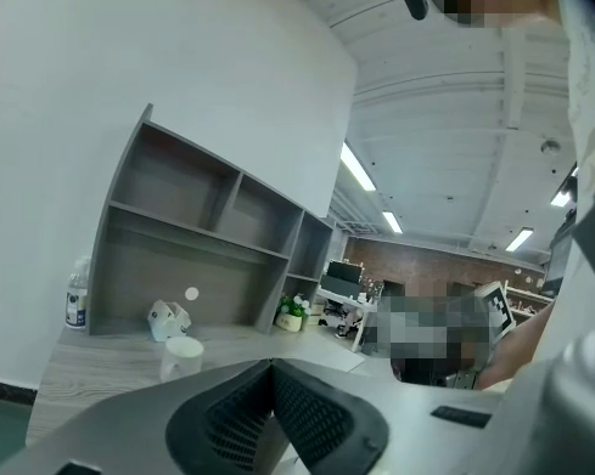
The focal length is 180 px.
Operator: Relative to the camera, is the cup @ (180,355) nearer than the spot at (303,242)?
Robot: Yes.
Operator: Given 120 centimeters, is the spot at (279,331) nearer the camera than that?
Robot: Yes.
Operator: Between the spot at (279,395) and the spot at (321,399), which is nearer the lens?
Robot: spot at (321,399)
